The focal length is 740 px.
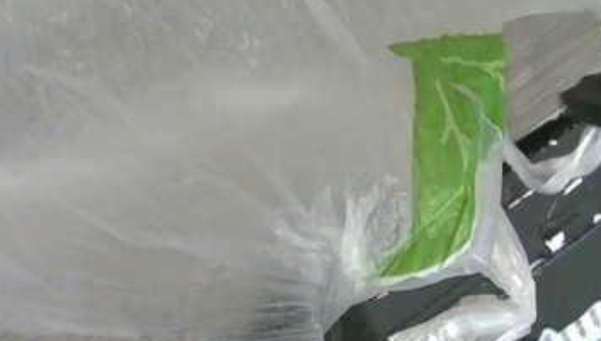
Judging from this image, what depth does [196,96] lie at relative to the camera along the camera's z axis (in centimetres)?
11.3

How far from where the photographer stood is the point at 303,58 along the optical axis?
0.113 meters

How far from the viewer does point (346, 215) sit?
0.101 m

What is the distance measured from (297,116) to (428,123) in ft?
0.063

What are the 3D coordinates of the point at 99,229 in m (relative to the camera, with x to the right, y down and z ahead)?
(-0.031, 0.009, 0.113)

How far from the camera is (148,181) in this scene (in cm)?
11.1

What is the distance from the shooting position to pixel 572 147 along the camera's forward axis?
417 mm

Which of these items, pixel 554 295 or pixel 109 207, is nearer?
pixel 109 207

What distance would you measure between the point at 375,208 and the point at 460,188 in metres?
0.013

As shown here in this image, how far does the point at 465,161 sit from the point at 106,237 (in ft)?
0.181

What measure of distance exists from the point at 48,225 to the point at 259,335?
0.038 meters

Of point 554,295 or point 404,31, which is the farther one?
point 554,295

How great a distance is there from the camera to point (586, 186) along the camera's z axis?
0.422 metres

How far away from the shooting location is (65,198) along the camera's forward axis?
114 millimetres

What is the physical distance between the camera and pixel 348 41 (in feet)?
0.375

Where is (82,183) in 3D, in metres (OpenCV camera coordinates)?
(-0.033, 0.002, 0.114)

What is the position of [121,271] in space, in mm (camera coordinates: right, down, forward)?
(-27, 16, 113)

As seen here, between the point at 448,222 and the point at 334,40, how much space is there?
0.110 feet

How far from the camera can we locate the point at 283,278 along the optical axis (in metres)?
0.105
